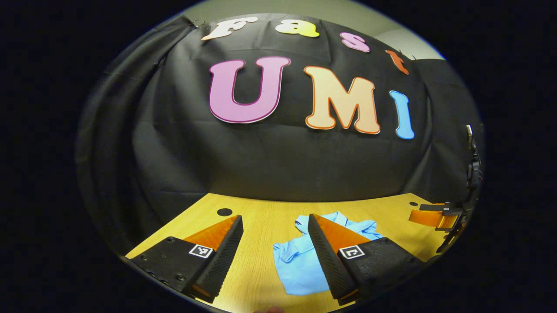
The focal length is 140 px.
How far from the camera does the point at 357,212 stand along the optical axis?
16.29 inches

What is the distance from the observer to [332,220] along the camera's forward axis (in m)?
0.384

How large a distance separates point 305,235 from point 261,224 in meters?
0.131

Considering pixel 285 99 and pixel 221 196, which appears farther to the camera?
pixel 221 196

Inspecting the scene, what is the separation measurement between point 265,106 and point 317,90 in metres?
0.207

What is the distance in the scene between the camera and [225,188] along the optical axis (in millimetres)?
529

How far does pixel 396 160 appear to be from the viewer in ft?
1.534

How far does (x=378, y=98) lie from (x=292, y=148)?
1.539ft

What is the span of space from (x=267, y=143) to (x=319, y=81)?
0.338 m

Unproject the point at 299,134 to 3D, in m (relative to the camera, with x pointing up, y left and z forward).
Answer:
(0.100, -0.074, 0.474)

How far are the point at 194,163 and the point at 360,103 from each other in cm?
72.5

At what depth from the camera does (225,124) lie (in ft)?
1.538

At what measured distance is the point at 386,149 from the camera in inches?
18.20

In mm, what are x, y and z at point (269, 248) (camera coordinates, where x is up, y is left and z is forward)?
(-237, 22, 262)

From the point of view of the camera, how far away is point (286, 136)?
47.7 centimetres

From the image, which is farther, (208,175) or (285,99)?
(208,175)

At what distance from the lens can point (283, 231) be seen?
33.8 cm

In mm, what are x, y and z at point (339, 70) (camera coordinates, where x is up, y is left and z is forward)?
(432, -259, 431)

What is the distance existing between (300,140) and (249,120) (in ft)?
0.645

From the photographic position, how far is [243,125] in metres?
0.471
